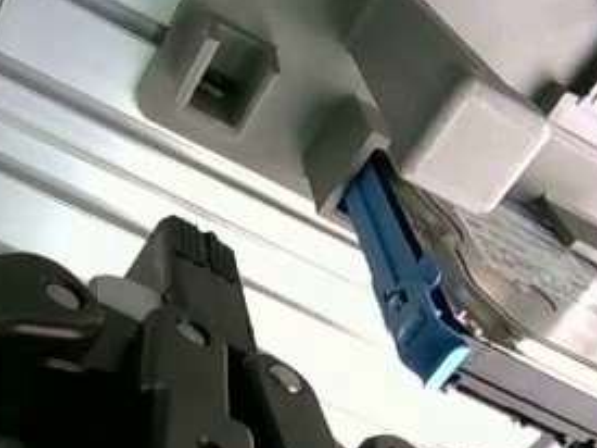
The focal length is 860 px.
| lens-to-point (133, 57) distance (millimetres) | 351 |
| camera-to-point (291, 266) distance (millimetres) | 401 |
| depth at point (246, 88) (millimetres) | 333 |
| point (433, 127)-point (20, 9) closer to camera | point (433, 127) |
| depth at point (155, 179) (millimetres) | 375 |
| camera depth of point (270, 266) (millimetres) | 400 |
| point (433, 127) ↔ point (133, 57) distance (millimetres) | 168 |
